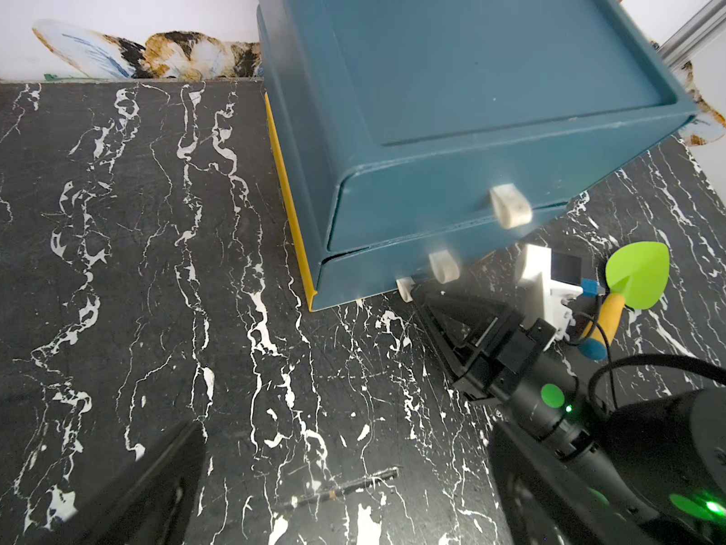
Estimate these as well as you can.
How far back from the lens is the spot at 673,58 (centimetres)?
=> The depth is 54.8 centimetres.
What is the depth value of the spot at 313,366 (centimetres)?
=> Looks like 29.6 centimetres.
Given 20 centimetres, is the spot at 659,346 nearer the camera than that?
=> no
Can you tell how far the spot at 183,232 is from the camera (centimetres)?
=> Estimated at 30.9 centimetres.
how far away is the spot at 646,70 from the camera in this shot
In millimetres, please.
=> Around 163 millimetres.
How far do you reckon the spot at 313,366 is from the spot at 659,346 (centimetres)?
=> About 41.7 centimetres.
